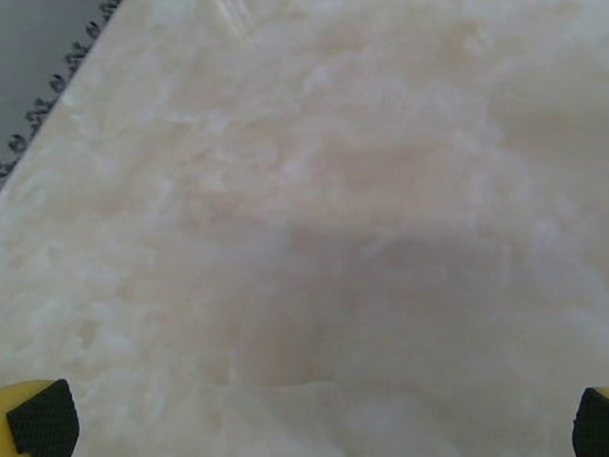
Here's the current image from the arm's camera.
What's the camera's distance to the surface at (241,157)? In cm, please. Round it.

Around 26 centimetres.

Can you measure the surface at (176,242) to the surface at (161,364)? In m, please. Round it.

Roughly 0.06 metres in a straight line.

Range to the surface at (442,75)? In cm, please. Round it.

It's 24 centimetres away.

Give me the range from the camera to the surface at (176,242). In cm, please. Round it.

24 centimetres from the camera.

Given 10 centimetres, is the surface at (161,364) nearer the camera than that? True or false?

False

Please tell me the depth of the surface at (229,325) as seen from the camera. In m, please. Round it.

0.21 metres or so.

